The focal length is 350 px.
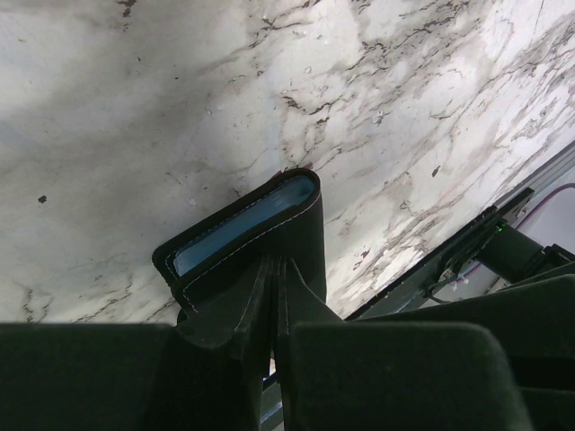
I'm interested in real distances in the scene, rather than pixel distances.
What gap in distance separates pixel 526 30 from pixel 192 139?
0.22 metres

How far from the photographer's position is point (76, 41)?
0.267ft

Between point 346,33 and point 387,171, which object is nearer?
point 346,33

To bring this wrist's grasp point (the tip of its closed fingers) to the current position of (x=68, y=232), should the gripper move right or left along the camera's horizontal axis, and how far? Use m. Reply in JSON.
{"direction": "left", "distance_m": 0.062}

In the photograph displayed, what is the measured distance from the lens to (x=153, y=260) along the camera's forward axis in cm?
13.6

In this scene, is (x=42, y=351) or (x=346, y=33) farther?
(x=346, y=33)

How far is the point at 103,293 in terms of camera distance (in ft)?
0.43

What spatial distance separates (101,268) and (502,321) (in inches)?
5.16

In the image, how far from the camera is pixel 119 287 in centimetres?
13.5

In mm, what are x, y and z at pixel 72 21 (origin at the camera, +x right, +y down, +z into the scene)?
(-49, -45, 79)

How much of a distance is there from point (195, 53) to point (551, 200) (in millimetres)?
782

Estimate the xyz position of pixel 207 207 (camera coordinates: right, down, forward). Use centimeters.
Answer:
(-3.3, -0.5, 13.8)

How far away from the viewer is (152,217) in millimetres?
125

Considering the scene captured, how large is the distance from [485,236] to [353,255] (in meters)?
0.28

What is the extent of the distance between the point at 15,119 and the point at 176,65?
1.65 inches

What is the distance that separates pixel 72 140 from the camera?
9.3cm

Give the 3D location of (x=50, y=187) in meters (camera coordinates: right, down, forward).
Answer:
(-0.067, -0.009, 0.097)

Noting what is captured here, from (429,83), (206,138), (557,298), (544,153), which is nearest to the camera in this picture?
(557,298)

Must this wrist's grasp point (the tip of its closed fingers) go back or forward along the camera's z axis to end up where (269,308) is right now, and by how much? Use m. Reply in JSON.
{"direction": "back", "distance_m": 0.054}

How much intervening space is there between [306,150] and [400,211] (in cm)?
13.2

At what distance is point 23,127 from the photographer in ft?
0.28

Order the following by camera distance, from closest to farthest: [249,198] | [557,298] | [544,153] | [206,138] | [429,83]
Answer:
1. [557,298]
2. [206,138]
3. [249,198]
4. [429,83]
5. [544,153]

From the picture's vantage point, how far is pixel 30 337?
32 mm

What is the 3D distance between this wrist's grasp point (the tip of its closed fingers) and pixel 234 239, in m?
0.02

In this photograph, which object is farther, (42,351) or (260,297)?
(260,297)

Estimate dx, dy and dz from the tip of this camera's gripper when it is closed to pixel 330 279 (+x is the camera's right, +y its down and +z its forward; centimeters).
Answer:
(3.5, 2.5, 10.7)

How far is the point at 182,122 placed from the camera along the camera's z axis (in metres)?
0.11
